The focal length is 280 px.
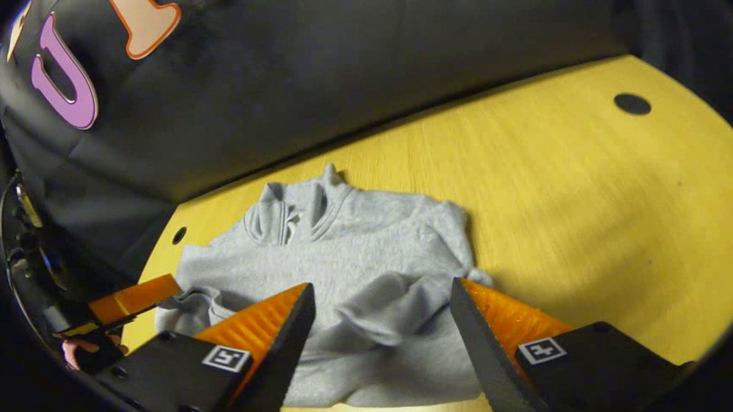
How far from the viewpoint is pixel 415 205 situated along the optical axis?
0.27 meters

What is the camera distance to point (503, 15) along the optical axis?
0.765 feet

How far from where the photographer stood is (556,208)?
202mm

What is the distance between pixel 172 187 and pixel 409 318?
1.942ft

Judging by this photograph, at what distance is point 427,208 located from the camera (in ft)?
0.84

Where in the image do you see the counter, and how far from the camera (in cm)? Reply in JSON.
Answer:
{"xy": [601, 200], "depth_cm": 17.8}

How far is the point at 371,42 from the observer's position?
28.2 centimetres

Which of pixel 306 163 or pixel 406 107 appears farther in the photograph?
pixel 306 163

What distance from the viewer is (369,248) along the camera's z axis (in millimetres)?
250

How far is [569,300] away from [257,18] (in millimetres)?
466

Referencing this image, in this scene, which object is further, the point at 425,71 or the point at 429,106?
the point at 429,106

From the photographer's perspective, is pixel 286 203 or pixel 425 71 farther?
pixel 286 203

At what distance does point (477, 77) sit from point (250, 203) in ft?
1.39

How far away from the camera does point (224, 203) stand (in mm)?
488

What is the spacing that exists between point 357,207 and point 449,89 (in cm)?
22.4

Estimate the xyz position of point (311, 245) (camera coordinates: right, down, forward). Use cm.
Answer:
(-5.9, 4.9, 28.7)

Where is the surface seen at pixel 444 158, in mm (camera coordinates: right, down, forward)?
(93, -62, 308)

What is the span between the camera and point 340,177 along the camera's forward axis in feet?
1.22
